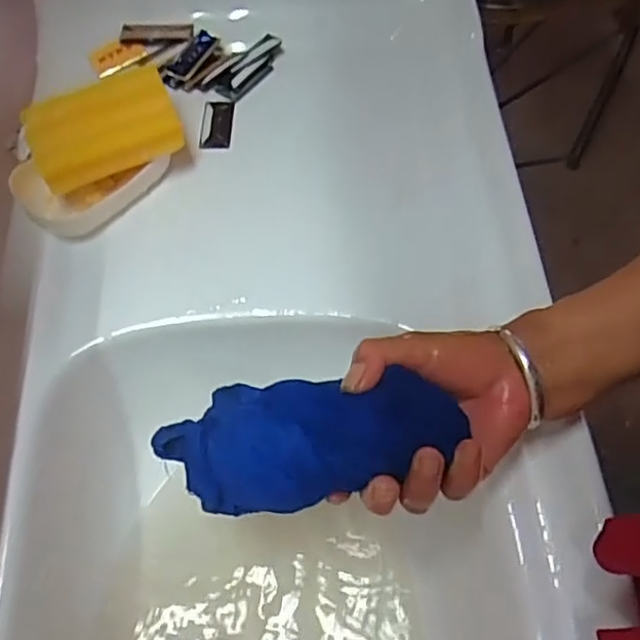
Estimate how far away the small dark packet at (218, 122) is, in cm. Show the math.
Edge pixels: (219, 101), (214, 149)
Actual size ≈ 4.2 cm
Size in pixels = sqrt((219 - 214)^2 + (149 - 101)^2) = 48 px
Focal length ≈ 660 px
Distance = focal length * actual size / size in pixels = 660 * 4.2 / 48 = 57.8 cm
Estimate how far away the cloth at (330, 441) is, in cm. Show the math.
Edge pixels: (154, 455), (468, 419)
Actual size ≈ 17.1 cm
Size in pixels = sqrt((468 - 154)^2 + (455 - 419)^2) = 316 px
Distance = focal length * actual size / size in pixels = 660 * 17.1 / 316 = 35.7 cm
